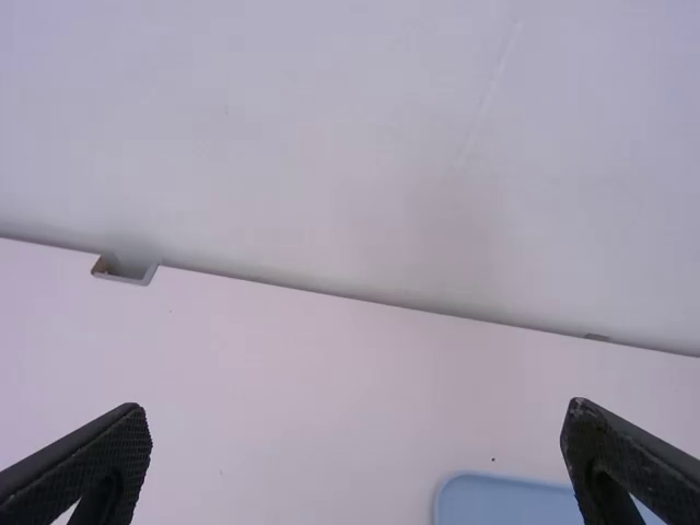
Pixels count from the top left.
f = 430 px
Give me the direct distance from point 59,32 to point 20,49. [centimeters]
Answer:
Somewhere around 4.3 centimeters.
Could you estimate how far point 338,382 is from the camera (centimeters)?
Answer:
That's 43.4 centimeters.
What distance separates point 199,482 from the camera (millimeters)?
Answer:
Roughly 354 millimeters.
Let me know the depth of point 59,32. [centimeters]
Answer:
The camera is 33.9 centimeters from point 59,32.
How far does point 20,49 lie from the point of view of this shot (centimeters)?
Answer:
Around 35.2 centimeters.
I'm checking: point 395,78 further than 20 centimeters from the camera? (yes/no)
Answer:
yes
